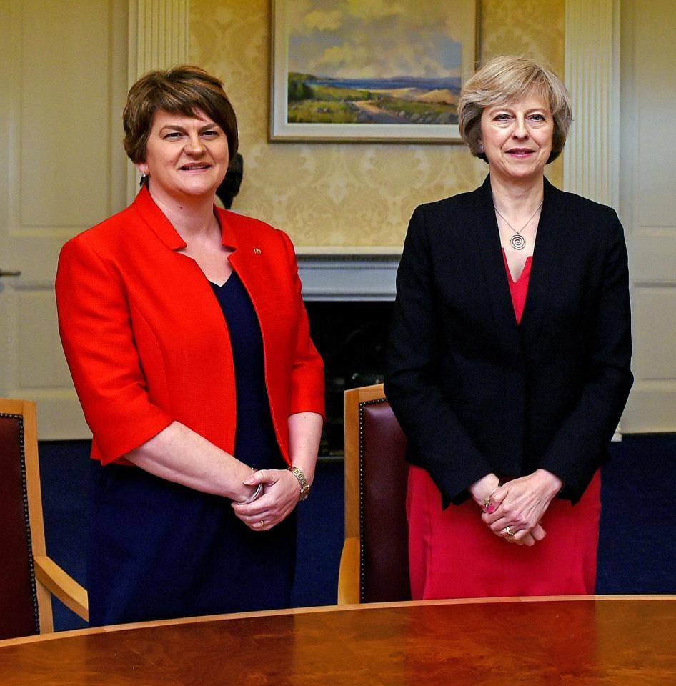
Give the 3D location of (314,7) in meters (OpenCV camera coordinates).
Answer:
(-0.14, -2.01, 5.81)

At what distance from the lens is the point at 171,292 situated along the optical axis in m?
1.77

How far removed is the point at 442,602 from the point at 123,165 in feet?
16.1

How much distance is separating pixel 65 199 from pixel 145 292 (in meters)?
4.41

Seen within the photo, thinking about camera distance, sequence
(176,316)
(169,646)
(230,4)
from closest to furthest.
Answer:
(169,646) < (176,316) < (230,4)

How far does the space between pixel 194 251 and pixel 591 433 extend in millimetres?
831

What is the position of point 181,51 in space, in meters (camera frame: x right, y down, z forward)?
(-0.93, -1.74, 5.79)

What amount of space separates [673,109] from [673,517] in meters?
2.97

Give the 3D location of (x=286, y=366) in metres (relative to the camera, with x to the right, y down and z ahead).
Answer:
(-0.10, 0.05, 1.90)

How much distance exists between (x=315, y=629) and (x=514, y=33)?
17.5ft

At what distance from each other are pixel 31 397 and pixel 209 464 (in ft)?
14.9

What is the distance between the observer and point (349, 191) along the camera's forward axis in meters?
5.96

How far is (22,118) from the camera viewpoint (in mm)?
5852

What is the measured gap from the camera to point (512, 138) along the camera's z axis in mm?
1823

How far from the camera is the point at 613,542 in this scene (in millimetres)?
4188

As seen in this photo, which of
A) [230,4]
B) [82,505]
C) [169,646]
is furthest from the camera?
[230,4]

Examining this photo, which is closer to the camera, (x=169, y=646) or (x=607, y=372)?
(x=169, y=646)

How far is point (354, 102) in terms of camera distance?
231 inches

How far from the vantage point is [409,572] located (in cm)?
213

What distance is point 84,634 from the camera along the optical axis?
137cm

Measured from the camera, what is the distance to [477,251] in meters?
1.88

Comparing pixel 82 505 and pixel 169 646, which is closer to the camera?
pixel 169 646

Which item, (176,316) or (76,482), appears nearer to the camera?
(176,316)
